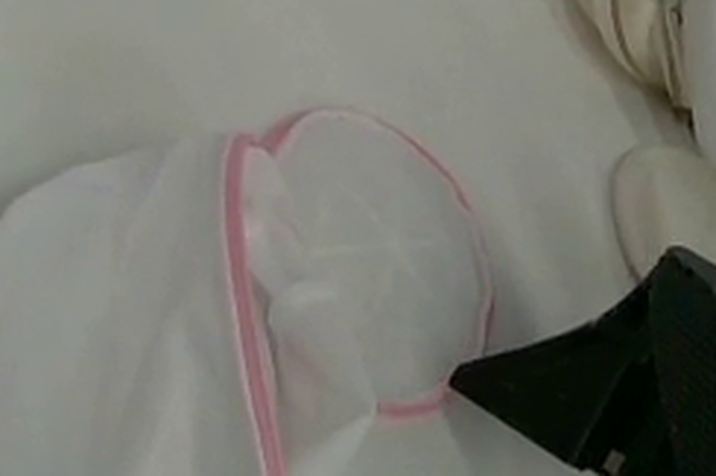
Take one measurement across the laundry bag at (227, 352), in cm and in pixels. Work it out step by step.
True size ≈ 15.8 cm
Edge pixels: (23, 200), (355, 448)
Apparent size = √((355 − 23)² + (448 − 200)²) = 414 px
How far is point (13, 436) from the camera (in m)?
0.393
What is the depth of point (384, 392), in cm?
54.2
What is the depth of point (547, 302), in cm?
65.4
